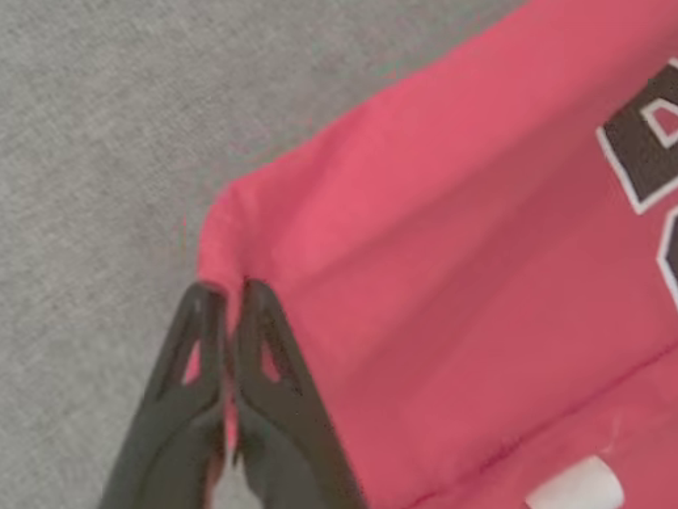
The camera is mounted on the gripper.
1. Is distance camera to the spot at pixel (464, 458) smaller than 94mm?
No.
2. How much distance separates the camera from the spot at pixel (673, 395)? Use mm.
Around 221mm.
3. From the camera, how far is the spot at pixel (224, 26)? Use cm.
Around 17.4cm.
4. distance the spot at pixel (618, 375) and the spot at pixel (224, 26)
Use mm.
Around 161mm.
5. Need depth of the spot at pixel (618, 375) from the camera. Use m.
Around 0.217m.
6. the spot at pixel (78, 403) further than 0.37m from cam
No.
